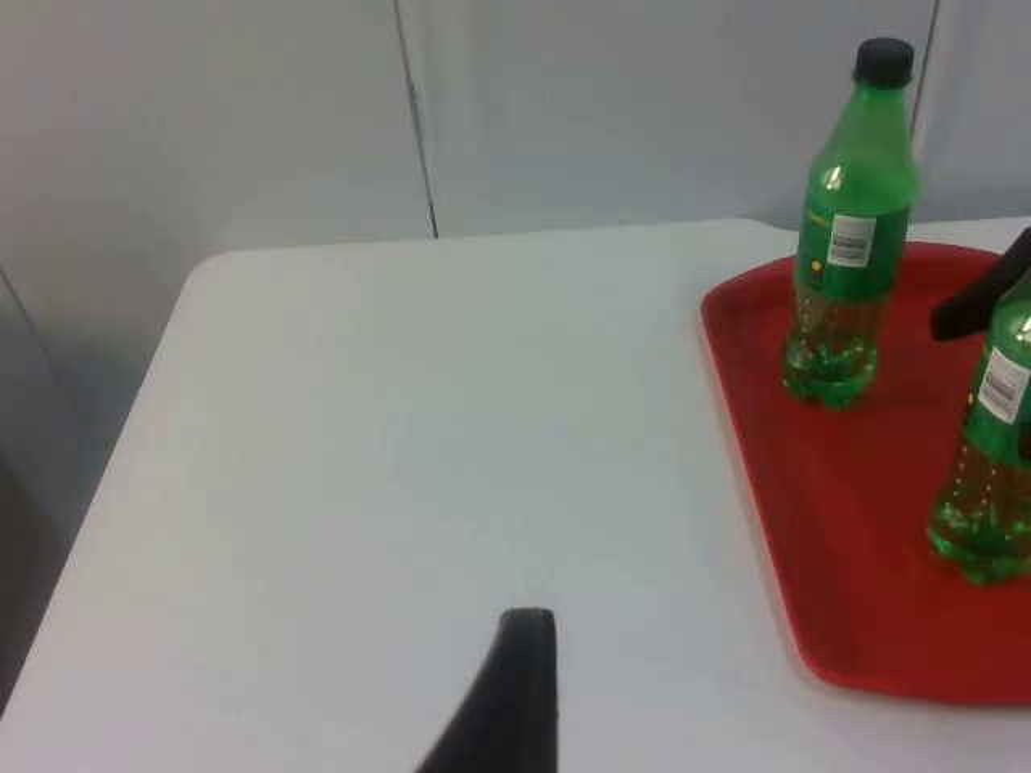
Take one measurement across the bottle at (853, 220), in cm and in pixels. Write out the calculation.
True span ≈ 5.8 cm
Edges: (804, 209), (904, 232)
Span in pixels = √((904 − 804)² + (232 − 209)²) = 103 px
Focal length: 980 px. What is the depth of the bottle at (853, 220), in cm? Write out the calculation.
Depth = focal length × true span ÷ span in pixels = 980 × 5.8 ÷ 103 = 55.2 cm
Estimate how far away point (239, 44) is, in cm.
74.2
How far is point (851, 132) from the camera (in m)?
0.554
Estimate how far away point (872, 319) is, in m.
0.626
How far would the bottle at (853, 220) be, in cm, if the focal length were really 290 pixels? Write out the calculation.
Depth = focal length × true span ÷ span in pixels = 290 × 5.8 ÷ 103 = 16.3 cm
